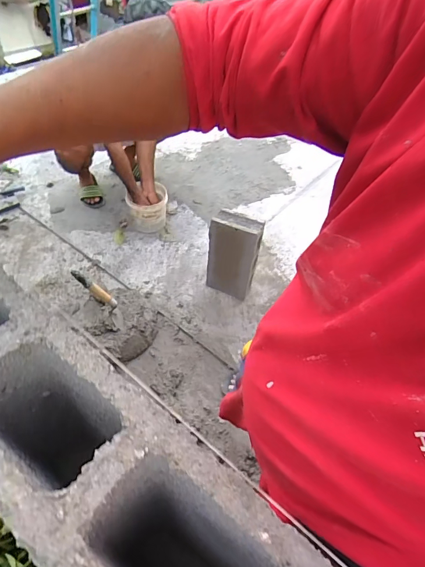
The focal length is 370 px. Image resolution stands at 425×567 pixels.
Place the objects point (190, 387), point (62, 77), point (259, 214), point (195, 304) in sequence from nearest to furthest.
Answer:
point (62, 77) < point (190, 387) < point (195, 304) < point (259, 214)

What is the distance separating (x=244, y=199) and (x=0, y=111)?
198.6 cm

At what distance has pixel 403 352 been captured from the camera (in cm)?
21.9

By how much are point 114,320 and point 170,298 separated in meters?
0.306

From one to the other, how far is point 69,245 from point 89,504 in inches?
71.61

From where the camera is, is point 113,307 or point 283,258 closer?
point 113,307

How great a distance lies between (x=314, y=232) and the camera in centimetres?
201.5

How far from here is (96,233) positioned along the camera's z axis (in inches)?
76.64

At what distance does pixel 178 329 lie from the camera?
1.601 meters

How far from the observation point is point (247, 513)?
198 millimetres

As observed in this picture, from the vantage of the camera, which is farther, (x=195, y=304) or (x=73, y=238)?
(x=73, y=238)

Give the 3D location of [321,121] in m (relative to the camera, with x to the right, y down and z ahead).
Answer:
(0.081, -0.120, 0.279)

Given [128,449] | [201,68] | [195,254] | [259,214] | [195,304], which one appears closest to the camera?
[128,449]

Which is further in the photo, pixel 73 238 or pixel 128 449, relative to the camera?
pixel 73 238

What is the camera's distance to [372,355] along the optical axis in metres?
0.240

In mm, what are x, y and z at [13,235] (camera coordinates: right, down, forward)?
(-1014, -245, 1913)

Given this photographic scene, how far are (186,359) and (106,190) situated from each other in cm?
112.2

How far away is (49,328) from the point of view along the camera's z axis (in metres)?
0.259

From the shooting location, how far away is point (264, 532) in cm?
19.3

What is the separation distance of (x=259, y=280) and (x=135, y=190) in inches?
30.16

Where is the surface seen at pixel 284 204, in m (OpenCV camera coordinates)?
(0.413, -0.456, 2.153)

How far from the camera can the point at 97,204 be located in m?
2.099

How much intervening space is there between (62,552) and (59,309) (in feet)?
5.114
